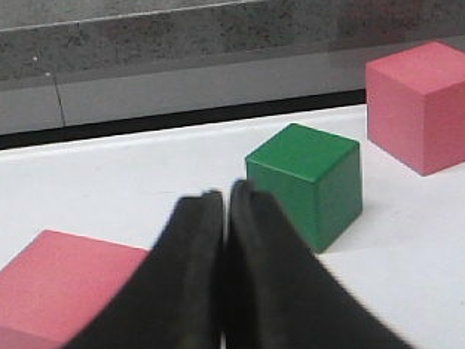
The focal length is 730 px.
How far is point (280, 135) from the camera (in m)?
0.44
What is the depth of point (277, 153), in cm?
41.9
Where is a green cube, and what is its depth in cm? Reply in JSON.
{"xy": [308, 180], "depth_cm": 39.3}
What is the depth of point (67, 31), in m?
0.52
